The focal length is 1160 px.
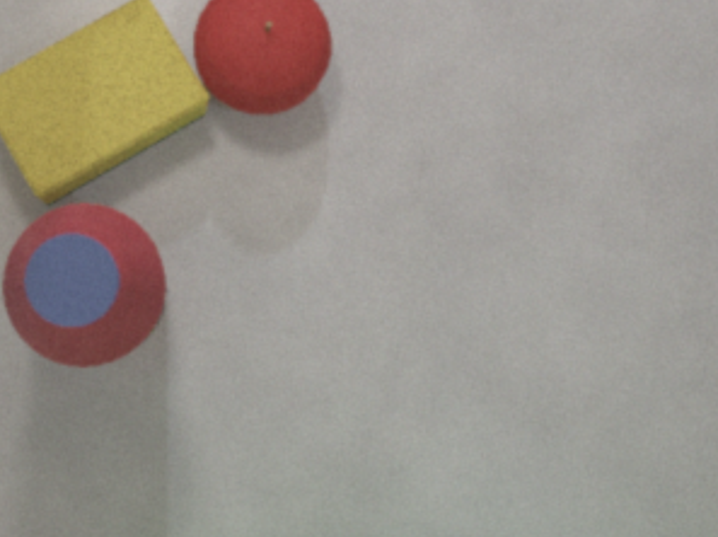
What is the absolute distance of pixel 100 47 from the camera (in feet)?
1.666

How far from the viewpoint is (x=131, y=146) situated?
0.512 metres

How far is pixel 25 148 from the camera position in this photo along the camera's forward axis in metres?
0.501

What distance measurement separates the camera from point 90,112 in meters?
0.506

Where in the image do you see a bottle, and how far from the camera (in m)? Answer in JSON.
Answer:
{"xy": [85, 286], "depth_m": 0.367}

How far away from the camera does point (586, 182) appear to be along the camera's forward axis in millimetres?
581

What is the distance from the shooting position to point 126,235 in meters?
0.409

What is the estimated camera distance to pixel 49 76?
0.504 metres

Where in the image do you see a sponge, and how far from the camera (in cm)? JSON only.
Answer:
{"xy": [95, 100], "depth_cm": 50.6}
